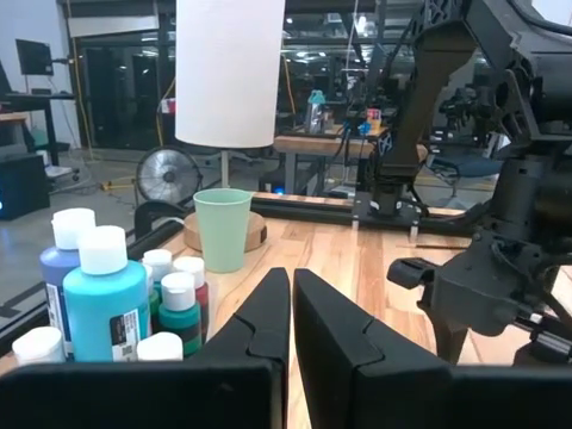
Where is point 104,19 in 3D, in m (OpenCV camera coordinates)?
(-2.158, -2.312, 4.447)

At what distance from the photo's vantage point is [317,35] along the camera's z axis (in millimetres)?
4315

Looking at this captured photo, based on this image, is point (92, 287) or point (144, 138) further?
point (144, 138)

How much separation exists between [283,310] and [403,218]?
702mm

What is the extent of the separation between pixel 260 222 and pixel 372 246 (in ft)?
0.63

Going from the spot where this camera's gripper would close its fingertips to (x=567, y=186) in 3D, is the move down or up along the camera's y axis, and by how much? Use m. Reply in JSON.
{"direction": "up", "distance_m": 0.037}

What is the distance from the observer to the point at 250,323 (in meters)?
0.07

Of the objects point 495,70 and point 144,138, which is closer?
point 495,70

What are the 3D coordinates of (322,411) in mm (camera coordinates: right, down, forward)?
(7, 39, 76)

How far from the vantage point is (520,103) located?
0.884 feet

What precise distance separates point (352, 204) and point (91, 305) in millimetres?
669

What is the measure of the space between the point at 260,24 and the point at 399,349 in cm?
54.1

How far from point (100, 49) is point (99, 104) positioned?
2.112ft

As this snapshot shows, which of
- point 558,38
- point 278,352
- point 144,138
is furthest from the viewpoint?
point 144,138

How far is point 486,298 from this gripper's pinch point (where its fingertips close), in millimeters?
196

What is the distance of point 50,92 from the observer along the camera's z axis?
3.44 metres

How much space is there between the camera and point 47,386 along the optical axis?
32 millimetres

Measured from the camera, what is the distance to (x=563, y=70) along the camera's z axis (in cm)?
26.8

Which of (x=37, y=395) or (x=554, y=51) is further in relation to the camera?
(x=554, y=51)

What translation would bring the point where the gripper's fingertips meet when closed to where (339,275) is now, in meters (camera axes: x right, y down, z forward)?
(0.070, 0.066, 0.437)

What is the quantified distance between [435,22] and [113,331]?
0.46 meters

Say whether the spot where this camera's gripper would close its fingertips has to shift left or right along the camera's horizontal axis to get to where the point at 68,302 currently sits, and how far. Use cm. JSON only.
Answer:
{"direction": "left", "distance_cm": 13.9}

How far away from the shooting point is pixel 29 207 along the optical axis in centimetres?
320.8

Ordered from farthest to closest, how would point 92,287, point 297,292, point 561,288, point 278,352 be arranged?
point 561,288 → point 92,287 → point 297,292 → point 278,352

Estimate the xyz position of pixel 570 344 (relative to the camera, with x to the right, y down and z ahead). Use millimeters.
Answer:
(189, 87, 265)

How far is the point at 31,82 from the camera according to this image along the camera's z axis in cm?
338.3

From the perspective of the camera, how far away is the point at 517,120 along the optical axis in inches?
10.82
